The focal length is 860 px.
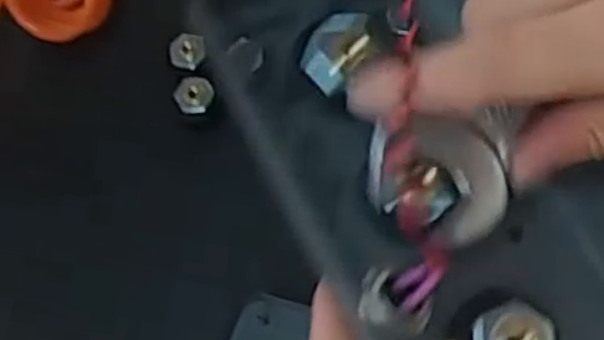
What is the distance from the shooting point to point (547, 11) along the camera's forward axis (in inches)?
8.22

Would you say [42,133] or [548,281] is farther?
[42,133]

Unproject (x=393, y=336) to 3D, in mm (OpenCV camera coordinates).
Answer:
(24, 43, 224)

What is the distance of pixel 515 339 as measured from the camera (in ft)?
0.728

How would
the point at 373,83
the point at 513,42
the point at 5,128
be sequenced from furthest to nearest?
the point at 5,128 → the point at 373,83 → the point at 513,42

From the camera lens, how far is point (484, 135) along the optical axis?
0.229 m

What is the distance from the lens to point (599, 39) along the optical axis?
7.75 inches

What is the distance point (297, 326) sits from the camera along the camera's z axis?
48.1 cm

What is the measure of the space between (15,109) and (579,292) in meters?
0.435

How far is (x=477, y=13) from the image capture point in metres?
0.224

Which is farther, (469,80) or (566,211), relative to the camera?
(566,211)

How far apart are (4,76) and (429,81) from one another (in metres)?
0.423

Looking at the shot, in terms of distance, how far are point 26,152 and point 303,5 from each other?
0.366m

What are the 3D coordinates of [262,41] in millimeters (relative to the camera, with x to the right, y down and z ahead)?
(-11, -37, 249)

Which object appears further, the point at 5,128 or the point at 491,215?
the point at 5,128

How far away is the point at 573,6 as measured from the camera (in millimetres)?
204

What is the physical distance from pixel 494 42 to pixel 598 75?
28 mm

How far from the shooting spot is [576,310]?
0.793 ft

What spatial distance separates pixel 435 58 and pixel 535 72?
1.11 inches

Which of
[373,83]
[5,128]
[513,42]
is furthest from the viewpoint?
[5,128]

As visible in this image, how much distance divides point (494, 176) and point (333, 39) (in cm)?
6.1

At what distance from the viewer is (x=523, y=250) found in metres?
0.246

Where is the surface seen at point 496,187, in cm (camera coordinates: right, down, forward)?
(5.2, 0.5, 22.7)
